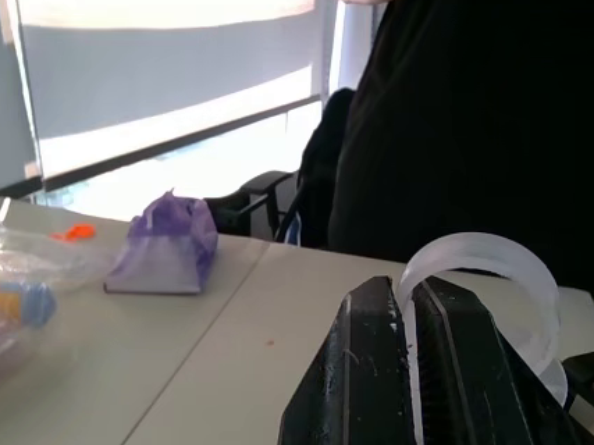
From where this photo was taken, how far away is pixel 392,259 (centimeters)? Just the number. 71.0
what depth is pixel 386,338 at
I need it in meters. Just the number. 0.072
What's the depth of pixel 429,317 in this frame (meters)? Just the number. 0.079
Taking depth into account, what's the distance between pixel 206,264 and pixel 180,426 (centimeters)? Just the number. 22.7
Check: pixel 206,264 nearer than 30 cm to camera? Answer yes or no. No.
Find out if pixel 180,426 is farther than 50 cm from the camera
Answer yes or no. No.
